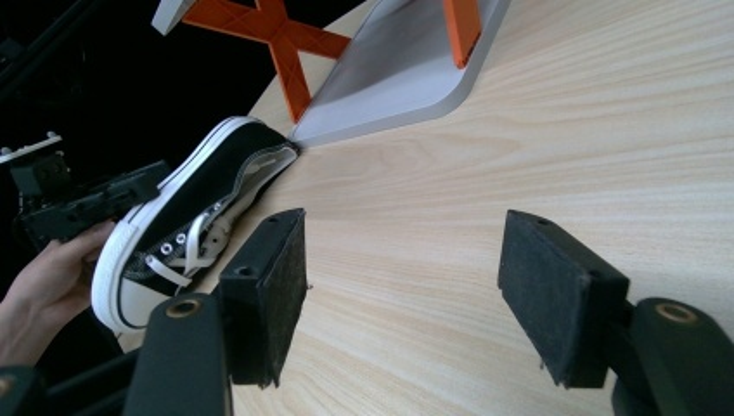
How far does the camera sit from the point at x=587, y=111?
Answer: 18.2 cm
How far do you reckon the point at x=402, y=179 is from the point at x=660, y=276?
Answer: 15.6 cm
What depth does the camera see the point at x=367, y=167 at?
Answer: 29.5 cm
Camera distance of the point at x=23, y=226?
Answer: 36.2 cm
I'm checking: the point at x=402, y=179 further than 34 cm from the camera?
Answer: no
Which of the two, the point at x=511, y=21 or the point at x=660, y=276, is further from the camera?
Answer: the point at x=511, y=21
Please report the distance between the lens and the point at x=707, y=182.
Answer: 13.0 cm
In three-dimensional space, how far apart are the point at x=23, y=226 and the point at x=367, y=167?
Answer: 34.4 cm
